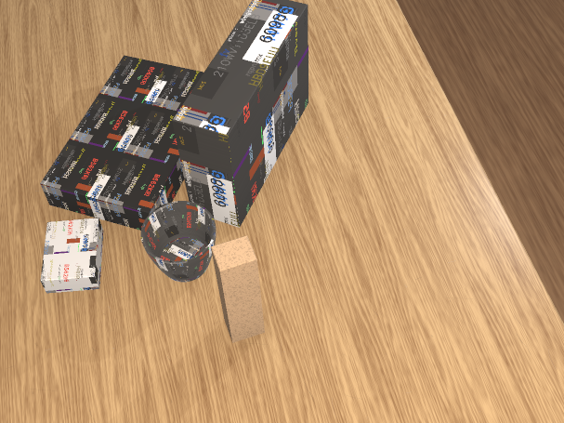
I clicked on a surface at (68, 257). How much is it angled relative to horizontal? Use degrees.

0

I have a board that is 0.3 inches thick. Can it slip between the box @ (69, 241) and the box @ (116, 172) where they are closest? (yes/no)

Yes.

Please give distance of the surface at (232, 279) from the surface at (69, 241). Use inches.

8.7

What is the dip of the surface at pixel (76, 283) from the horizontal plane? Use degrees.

89

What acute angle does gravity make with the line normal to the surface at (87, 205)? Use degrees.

90

